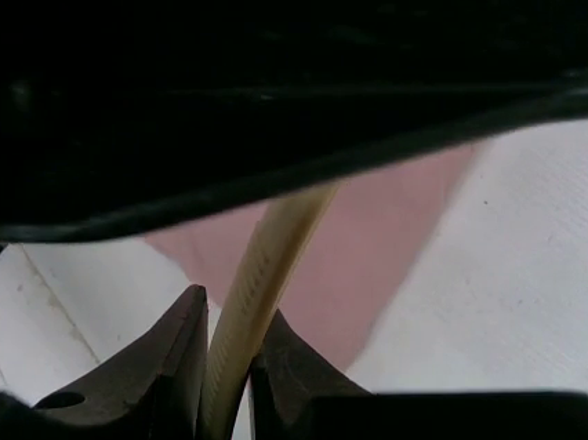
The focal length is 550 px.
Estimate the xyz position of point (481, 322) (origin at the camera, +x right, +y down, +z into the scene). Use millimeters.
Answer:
(112, 62, 338)

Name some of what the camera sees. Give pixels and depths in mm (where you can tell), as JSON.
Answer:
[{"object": "hanger", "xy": [265, 255]}, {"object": "trousers", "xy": [369, 242], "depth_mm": 374}]

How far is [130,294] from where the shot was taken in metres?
0.451

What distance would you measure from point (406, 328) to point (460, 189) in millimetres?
95

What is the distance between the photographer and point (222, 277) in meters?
0.410

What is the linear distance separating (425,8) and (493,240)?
31.8 cm

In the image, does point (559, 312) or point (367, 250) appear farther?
point (367, 250)

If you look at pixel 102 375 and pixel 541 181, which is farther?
pixel 541 181

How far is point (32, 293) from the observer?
499 mm

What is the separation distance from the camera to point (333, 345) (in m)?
0.372

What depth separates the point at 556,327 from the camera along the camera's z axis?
1.056ft

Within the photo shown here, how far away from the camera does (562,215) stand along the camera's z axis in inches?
13.05

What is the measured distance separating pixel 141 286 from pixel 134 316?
0.085ft

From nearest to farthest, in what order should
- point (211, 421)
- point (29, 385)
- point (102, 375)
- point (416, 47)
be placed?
point (416, 47) → point (102, 375) → point (211, 421) → point (29, 385)

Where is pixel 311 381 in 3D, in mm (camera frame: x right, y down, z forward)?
(2, 24, 82)

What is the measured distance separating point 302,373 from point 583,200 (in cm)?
29.6

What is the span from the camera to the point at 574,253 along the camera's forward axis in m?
0.325

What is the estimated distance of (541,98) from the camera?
51 millimetres
